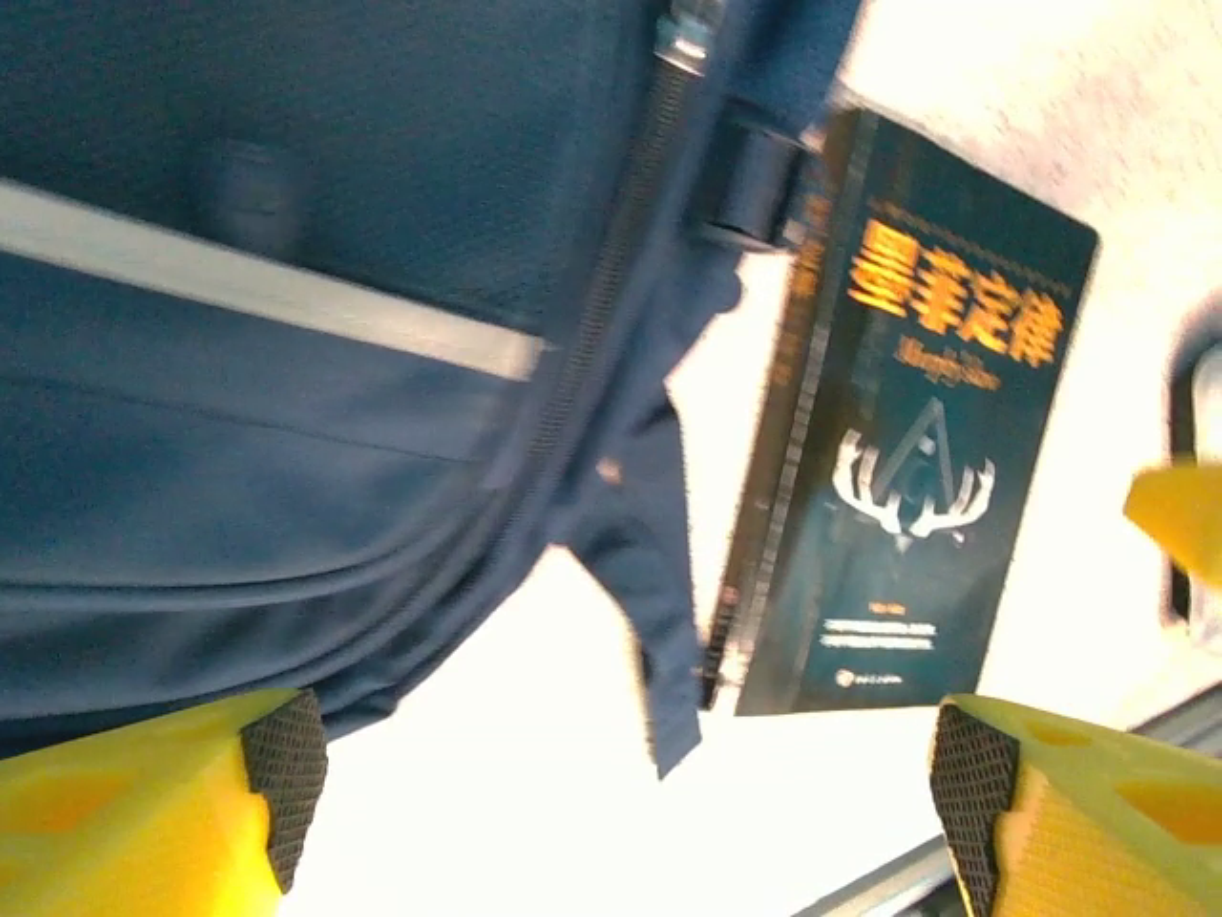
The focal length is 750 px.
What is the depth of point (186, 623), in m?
0.144
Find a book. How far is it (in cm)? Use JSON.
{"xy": [940, 281], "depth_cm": 26.8}
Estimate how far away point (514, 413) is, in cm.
16.1
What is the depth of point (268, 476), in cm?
13.2
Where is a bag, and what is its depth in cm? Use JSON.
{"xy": [358, 272], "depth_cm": 13.1}
